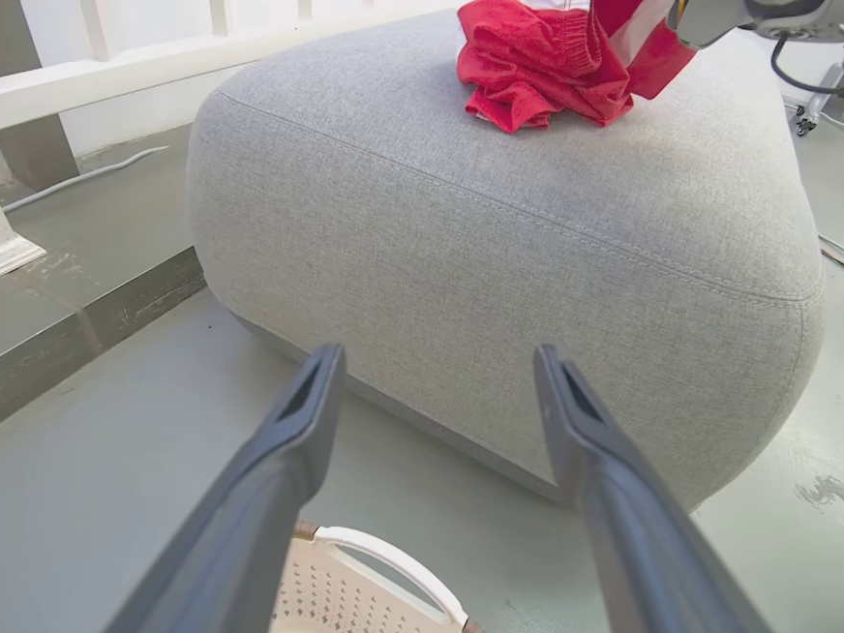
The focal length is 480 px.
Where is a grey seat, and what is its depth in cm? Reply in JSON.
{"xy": [530, 223], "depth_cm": 31.0}
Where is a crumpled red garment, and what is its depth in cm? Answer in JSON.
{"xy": [559, 58], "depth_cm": 30.7}
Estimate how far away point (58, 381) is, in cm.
51.5
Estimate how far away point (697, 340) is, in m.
0.292
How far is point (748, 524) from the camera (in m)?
0.530
